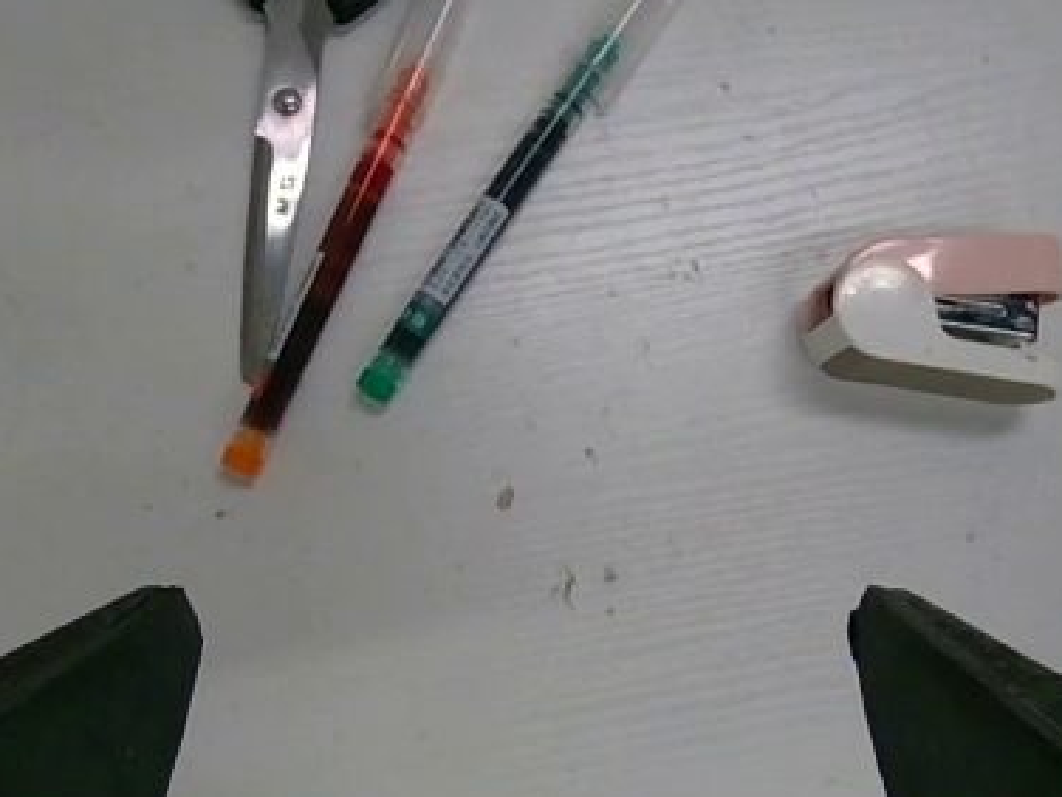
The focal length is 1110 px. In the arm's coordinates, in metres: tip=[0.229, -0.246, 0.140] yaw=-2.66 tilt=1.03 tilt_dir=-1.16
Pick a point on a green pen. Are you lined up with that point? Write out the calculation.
Green pen: at (600, 77)
Going straight down, the gripper lands at: (487, 626)
Gap right in the picture ≈ 0.028 m
Gap up in the picture ≈ 0.141 m
Picture right, in the arm's axes = (cos(yaw), sin(yaw)) = (cos(-2.66), sin(-2.66)) = (-0.886, -0.463)
Picture up, in the arm's axes = (-sin(yaw), cos(yaw)) = (0.463, -0.886)
Move = gap right * picture right + gap up * picture up = 0.028 * (-0.886, -0.463) + 0.141 * (0.463, -0.886) = (0.040, -0.138) m
Goal = tip + move = (0.229, -0.246) + (0.040, -0.138) = (0.269, -0.384) m
Distance to move = sqrt(0.040^2 + (-0.138)^2) = 0.144 m
Lined up (within 0.02 m)? 0.144 >= 0.02, so no
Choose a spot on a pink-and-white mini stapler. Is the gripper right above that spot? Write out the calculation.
Pink-and-white mini stapler: at (933, 312)
Going straight down, the gripper lands at: (487, 626)
Gap right in the picture ≈ 0.107 m
Gap up in the picture ≈ 0.074 m
Picture right, in the arm's axes = (cos(yaw), sin(yaw)) = (cos(-2.66), sin(-2.66)) = (-0.886, -0.463)
Picture up, in the arm's axes = (-sin(yaw), cos(yaw)) = (0.463, -0.886)
Move = gap right * picture right + gap up * picture up = 0.107 * (-0.886, -0.463) + 0.074 * (0.463, -0.886) = (-0.061, -0.115) m
Goal = tip + move = (0.229, -0.246) + (-0.061, -0.115) = (0.168, -0.361) m
Distance to move = sqrt((-0.061)^2 + (-0.115)^2) = 0.130 m
Lined up (within 0.02 m)? 0.130 >= 0.02, so no
